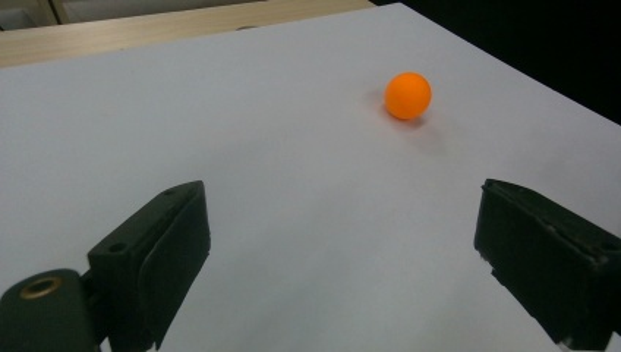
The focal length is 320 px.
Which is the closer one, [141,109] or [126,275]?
[126,275]

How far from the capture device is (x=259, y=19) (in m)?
0.412

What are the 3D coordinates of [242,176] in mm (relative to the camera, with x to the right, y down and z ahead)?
(-46, 0, 213)

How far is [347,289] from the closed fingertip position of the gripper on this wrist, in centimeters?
8.3

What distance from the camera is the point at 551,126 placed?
13.08 inches

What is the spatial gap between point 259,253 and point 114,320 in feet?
0.388

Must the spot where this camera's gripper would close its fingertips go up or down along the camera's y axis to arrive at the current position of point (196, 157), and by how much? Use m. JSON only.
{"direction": "up", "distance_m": 0.020}

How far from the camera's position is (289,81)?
297 millimetres

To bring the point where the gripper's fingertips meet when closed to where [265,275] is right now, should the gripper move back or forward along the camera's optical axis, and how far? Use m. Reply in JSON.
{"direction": "forward", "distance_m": 0.059}

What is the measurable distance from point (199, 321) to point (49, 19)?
1.460 meters

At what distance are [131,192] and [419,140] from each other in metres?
0.223

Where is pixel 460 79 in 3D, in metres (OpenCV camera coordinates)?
(0.171, -0.110, 0.362)

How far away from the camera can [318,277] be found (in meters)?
0.176

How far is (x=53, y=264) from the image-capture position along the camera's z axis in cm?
15.6

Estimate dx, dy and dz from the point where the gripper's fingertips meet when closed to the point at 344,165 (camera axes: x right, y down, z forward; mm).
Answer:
(16, -16, 125)

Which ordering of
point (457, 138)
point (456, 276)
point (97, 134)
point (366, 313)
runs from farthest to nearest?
1. point (457, 138)
2. point (97, 134)
3. point (456, 276)
4. point (366, 313)

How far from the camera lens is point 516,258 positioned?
0.070 metres

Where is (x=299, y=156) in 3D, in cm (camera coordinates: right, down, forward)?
(-0.8, -1.5, 23.5)

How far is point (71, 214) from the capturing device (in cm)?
17.4

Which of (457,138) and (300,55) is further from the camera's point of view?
(300,55)

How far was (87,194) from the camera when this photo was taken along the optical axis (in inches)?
7.25

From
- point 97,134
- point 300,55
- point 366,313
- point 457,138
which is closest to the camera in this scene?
point 366,313

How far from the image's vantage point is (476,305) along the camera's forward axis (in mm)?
182

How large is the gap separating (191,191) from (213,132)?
0.160 m

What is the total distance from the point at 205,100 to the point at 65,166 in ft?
0.352

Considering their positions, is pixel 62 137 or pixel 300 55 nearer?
pixel 62 137

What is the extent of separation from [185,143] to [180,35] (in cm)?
19.5
